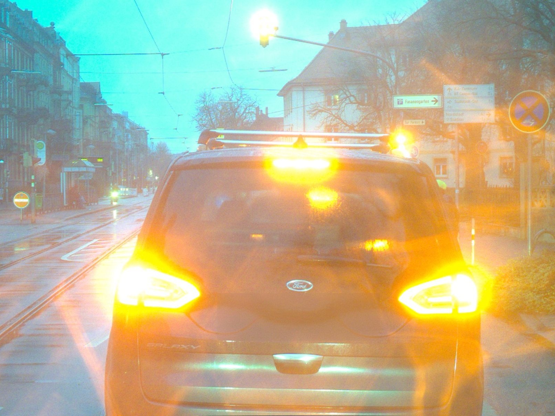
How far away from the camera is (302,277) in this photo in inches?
203

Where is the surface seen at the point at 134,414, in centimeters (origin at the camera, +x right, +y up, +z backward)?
(-62, -89, -516)

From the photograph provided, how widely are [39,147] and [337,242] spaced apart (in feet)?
141

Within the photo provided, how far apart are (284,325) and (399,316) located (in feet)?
1.65

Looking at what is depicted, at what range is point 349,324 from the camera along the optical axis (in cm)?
516

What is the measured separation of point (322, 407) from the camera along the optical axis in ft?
16.7

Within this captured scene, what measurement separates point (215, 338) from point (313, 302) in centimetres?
45

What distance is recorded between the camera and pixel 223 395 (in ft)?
16.9

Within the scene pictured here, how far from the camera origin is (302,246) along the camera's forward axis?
17.1ft

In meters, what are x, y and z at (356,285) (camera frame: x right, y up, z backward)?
(0.34, -0.34, -5.17)

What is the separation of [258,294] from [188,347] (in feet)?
1.28

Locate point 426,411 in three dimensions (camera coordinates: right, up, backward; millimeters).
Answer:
(636, -862, -5062)

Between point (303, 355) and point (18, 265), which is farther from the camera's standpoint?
point (18, 265)

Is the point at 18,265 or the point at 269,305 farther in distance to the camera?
the point at 18,265

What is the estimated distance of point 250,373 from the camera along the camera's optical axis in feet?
16.8

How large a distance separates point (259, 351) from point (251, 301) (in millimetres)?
220

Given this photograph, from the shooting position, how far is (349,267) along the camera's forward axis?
518 cm

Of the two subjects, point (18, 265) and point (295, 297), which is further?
point (18, 265)

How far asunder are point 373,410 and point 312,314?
1.59 feet

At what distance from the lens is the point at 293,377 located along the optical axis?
5.18m

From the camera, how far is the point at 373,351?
5133 mm
